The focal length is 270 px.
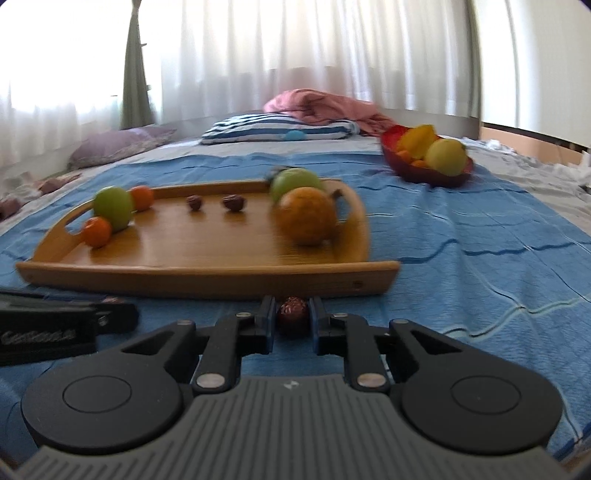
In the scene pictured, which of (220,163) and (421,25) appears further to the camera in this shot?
(421,25)

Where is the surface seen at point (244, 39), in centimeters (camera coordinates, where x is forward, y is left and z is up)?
(140.2, 29.9, 123.1)

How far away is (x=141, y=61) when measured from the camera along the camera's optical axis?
4.408 feet

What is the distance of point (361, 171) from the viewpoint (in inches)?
20.50

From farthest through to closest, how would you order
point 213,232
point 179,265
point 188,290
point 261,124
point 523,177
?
point 261,124, point 523,177, point 213,232, point 179,265, point 188,290

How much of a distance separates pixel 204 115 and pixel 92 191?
52.07 inches

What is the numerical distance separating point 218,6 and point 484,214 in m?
1.908

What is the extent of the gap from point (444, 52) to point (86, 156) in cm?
222.4

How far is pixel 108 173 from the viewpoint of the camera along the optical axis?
0.607 metres

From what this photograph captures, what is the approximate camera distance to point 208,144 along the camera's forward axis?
4.021 feet

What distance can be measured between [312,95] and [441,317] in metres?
1.135

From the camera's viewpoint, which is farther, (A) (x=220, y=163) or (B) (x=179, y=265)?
(A) (x=220, y=163)

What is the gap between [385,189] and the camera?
40.2 centimetres

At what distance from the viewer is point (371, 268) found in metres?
0.181

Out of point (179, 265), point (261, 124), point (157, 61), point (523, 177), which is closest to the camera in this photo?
point (179, 265)

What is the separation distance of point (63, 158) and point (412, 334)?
1673mm

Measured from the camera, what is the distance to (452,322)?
132mm

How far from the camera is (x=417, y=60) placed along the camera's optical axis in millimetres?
1364

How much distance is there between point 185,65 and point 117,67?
52.7cm

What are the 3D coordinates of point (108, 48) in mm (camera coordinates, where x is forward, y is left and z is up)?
(1224, 1238, 1258)

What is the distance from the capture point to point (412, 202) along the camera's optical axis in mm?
332

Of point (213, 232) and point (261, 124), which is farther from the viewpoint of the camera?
point (261, 124)

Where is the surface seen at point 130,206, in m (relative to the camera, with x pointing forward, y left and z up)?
(0.300, 0.200, 0.035)
